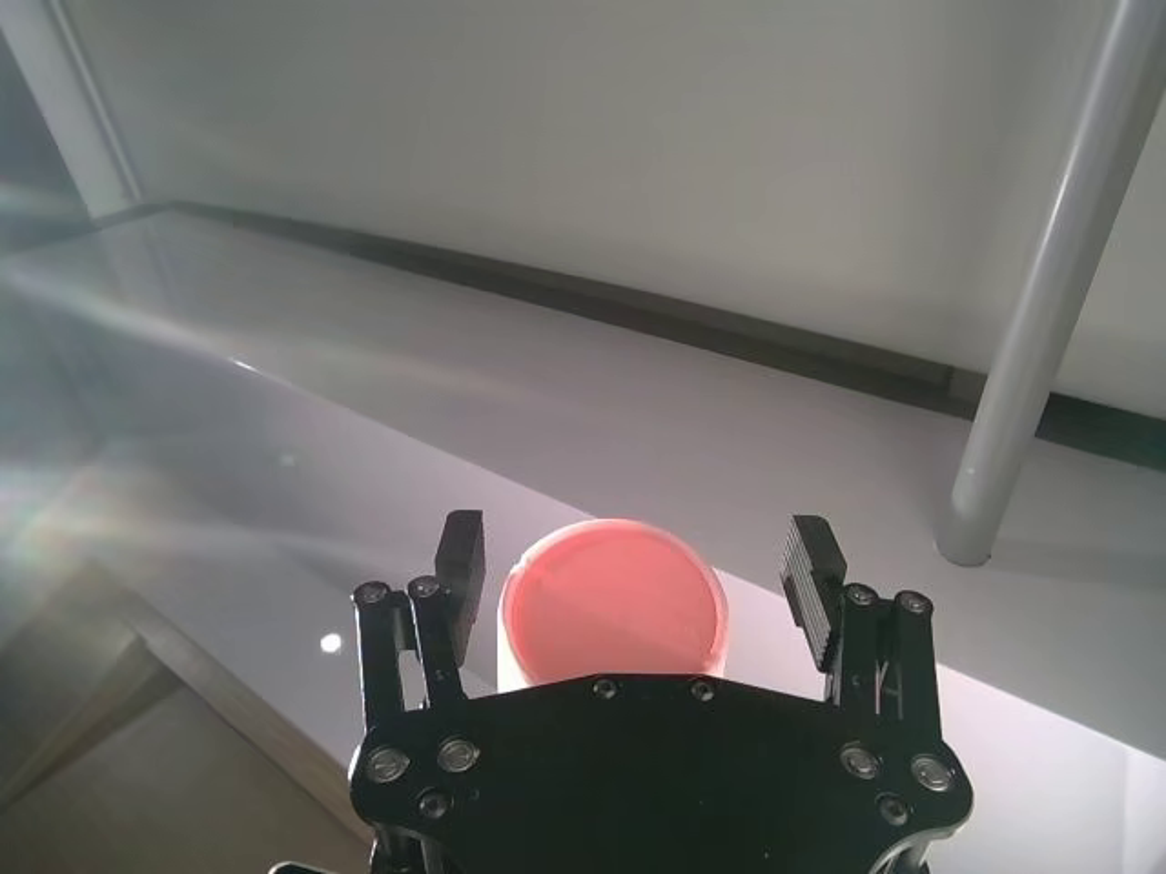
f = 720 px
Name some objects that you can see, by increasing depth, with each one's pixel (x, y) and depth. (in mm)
pink round lid container: [589, 598], 162 mm
grey metal pole: [1126, 82], 449 mm

